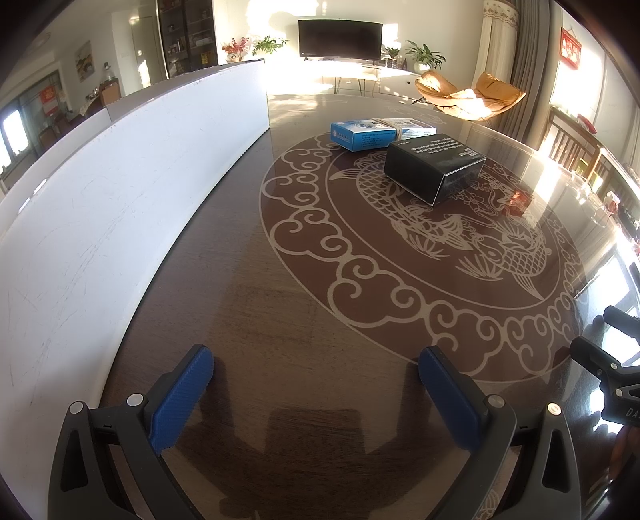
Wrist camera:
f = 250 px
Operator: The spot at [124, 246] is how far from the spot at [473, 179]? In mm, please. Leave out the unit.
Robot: 300
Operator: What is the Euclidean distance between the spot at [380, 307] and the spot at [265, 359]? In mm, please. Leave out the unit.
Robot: 66
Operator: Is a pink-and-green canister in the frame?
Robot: nope
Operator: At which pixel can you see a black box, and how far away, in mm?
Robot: [434, 171], 159 millimetres
